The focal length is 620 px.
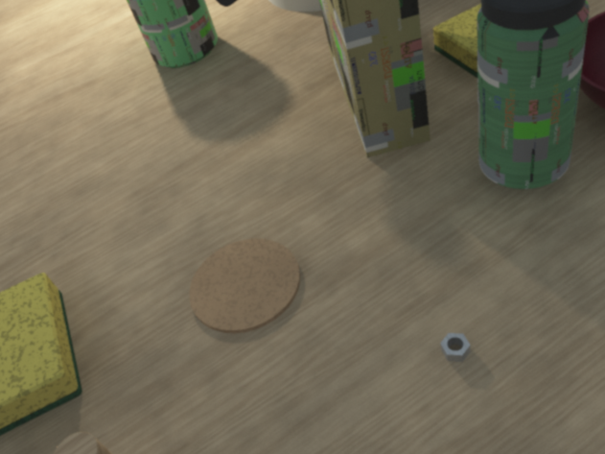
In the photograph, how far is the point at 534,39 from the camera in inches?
15.21

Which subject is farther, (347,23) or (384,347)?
(347,23)

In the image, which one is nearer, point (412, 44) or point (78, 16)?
point (412, 44)

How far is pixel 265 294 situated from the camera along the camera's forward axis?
46.5 centimetres

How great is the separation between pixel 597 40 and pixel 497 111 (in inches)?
7.05

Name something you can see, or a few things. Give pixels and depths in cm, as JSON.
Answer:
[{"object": "sponge", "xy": [17, 357], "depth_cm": 44.2}, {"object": "jar", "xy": [169, 8], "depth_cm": 66.9}]

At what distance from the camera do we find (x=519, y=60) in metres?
0.399

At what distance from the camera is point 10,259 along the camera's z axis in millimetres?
562

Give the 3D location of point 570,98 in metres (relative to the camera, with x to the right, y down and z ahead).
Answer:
(0.182, -0.087, 0.426)

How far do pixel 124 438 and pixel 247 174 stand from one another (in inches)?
10.07

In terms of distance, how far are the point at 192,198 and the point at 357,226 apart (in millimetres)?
161

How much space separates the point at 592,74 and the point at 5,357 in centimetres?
52.2

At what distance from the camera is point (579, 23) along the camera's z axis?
0.388 meters

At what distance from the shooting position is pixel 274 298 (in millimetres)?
461

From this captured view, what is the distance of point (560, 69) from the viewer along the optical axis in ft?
1.320

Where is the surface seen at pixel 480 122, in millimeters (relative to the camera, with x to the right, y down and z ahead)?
(133, -78, 466)

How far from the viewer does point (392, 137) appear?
0.537 m
